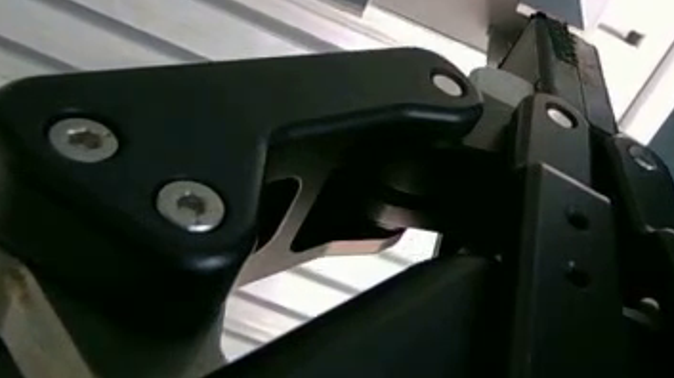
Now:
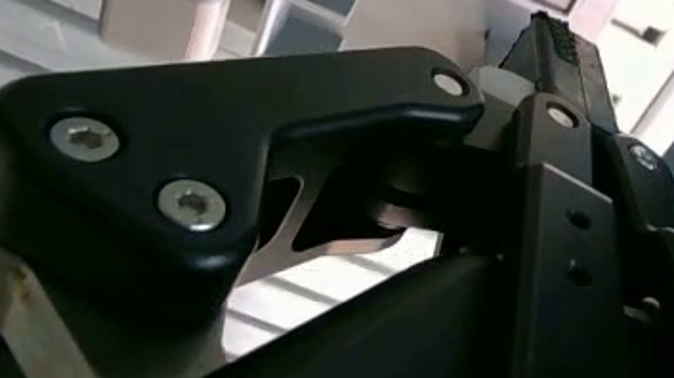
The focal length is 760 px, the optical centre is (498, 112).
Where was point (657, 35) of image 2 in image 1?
out of view
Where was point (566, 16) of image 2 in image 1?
out of view
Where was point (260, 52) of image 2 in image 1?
out of view
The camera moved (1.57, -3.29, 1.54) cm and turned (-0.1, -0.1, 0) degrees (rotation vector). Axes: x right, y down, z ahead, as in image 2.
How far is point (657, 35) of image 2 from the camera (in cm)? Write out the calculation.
Same point in image 1: out of view, so can't triangulate
Depth ≈ 35.7 cm
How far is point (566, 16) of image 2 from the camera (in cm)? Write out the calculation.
Same point in image 1: out of view, so can't triangulate
Depth ≈ 32.9 cm
